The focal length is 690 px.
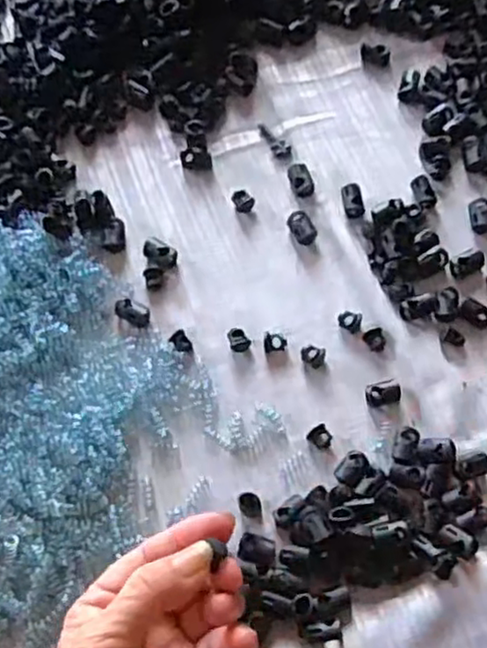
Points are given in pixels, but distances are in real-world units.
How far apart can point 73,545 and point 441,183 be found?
0.31 metres

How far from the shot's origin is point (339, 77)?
485 mm

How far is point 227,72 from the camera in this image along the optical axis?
483mm

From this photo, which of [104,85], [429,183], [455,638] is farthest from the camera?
[104,85]

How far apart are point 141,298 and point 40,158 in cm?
11.2

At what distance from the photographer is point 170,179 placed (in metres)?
0.46

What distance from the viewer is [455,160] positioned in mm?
450

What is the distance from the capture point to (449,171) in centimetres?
44.7

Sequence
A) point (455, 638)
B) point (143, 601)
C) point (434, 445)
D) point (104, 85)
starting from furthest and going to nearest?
point (104, 85) > point (434, 445) > point (455, 638) > point (143, 601)

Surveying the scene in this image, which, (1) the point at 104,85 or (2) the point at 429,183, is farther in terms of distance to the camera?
(1) the point at 104,85

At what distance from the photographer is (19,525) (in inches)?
14.37

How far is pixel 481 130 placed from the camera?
0.45 metres

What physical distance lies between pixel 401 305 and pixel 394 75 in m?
0.17

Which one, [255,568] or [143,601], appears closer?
[143,601]

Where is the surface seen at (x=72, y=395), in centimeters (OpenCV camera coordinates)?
(-9.6, 4.2, 39.6)

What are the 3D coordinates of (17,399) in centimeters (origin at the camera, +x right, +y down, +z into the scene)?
(-12.7, 4.5, 39.9)

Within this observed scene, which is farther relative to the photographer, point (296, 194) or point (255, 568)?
point (296, 194)

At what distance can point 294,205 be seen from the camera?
0.45 metres

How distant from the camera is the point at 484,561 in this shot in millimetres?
338

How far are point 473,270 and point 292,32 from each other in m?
0.21

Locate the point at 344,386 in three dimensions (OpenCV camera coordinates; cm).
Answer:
(5.9, 3.8, 39.8)

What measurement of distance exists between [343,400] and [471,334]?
86 millimetres

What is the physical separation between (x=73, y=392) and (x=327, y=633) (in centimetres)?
19.3
